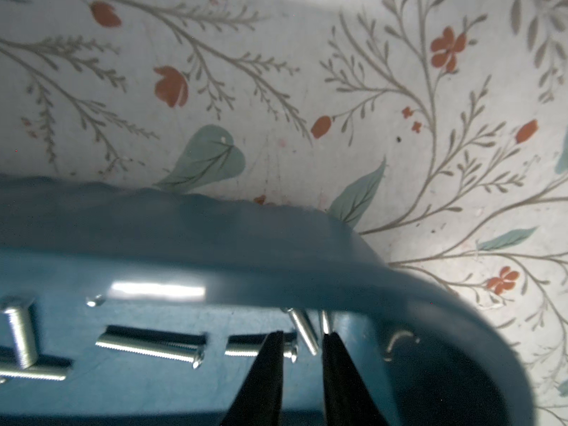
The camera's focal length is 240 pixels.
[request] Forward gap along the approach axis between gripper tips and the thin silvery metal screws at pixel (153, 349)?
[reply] 0.7cm
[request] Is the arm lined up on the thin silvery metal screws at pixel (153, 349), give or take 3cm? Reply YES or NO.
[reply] NO
